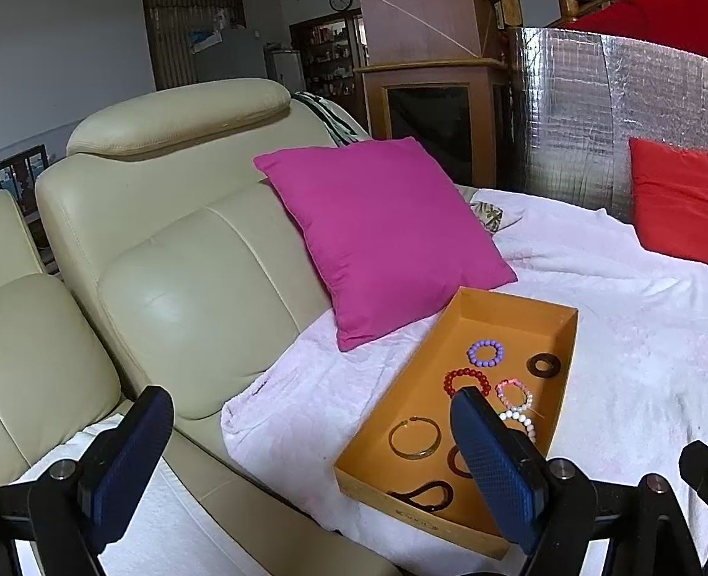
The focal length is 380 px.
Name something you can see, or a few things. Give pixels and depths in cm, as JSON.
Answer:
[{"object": "cream leather sofa", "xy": [186, 283], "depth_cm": 53.0}]

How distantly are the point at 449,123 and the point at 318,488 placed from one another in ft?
3.419

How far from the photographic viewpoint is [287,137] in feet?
2.765

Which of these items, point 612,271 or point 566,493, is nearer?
point 566,493

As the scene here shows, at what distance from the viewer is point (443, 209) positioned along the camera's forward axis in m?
0.693

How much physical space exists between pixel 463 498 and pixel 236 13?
5.498 meters

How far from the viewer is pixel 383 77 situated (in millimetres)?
1077

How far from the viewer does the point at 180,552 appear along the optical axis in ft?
0.968

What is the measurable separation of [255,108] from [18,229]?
55.9 cm

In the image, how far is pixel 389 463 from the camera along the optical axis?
0.404m

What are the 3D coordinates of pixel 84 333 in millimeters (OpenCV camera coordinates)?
(-446, 78, 517)

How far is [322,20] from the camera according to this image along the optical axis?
4.183 m

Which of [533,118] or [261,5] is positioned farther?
[261,5]

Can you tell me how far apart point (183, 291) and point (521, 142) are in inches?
45.71

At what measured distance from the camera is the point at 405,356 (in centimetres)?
56.7

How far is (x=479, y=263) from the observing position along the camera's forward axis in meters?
0.685

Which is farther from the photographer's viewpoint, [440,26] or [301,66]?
[301,66]

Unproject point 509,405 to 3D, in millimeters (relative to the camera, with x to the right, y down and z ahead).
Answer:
(202, 148, 443)
